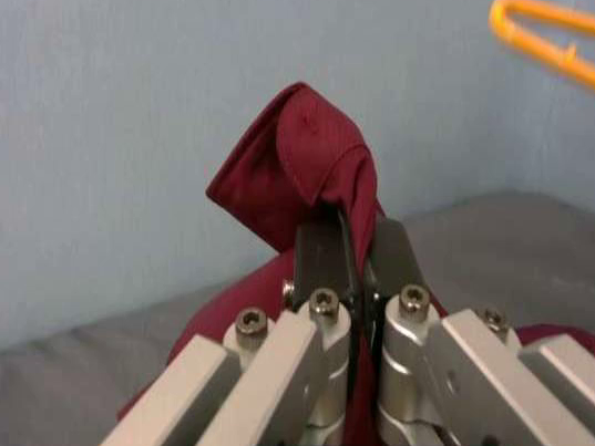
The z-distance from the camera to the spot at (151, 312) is 51.0 cm.
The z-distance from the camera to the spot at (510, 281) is 48.2 cm.
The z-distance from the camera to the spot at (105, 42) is 40.2 cm.
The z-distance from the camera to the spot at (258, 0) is 43.5 cm.
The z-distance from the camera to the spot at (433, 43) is 52.8 cm.
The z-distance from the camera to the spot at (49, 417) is 39.9 cm.
